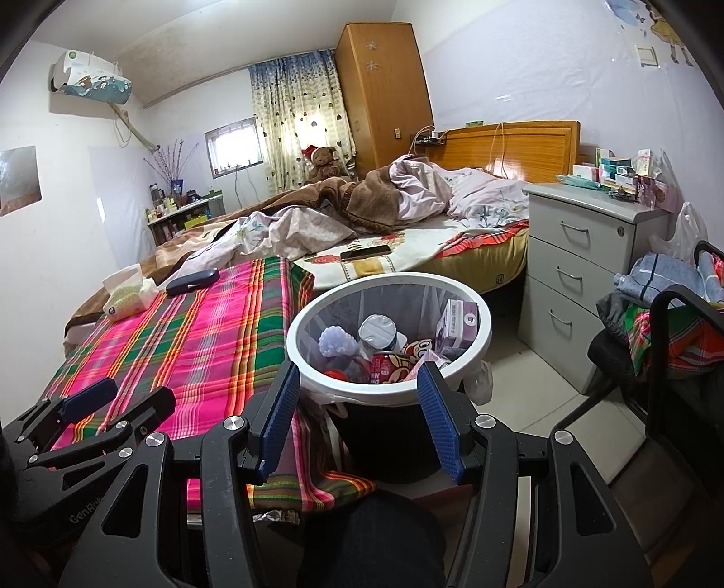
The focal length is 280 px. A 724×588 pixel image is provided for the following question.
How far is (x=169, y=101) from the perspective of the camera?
1.875m

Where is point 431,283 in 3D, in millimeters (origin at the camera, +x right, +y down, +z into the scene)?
(110, -25, 388)

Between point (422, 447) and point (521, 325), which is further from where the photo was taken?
point (521, 325)

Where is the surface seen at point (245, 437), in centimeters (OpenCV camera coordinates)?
(-3.3, 4.2, 7.4)

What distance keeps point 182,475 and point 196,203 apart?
265.1cm

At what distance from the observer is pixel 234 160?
2.409 metres

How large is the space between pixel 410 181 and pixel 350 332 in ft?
2.727

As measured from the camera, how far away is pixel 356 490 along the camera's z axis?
0.210 metres

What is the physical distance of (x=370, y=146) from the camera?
1951mm

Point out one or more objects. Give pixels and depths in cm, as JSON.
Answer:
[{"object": "red can", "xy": [385, 369], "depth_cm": 32.9}, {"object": "white-rimmed trash bin", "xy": [487, 326], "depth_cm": 26.5}, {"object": "white bottle", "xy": [378, 333], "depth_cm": 35.5}, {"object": "pale fluffy wad", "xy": [333, 339], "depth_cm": 30.2}, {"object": "purple box", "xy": [457, 324], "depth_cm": 28.6}, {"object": "plaid-covered table", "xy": [190, 335], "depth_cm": 37.2}]

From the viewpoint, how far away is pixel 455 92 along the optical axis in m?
1.412

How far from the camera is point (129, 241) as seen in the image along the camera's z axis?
1.733 meters

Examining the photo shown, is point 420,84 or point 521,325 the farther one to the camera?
point 420,84

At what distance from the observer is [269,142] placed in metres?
2.306

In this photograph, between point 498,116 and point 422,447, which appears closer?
point 422,447

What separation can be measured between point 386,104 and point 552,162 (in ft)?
4.662

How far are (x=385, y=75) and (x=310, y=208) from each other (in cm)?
158.7

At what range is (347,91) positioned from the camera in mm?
2032
